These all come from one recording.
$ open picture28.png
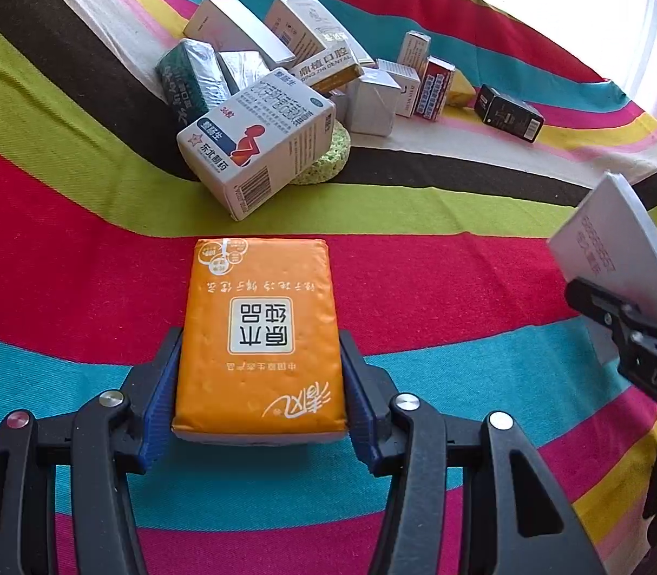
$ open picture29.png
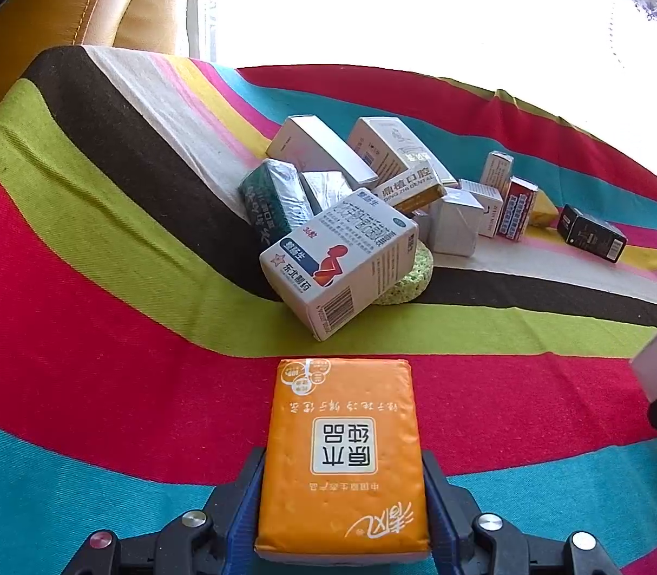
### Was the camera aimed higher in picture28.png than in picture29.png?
no

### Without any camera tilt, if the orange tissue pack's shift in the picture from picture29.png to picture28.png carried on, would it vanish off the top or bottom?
top

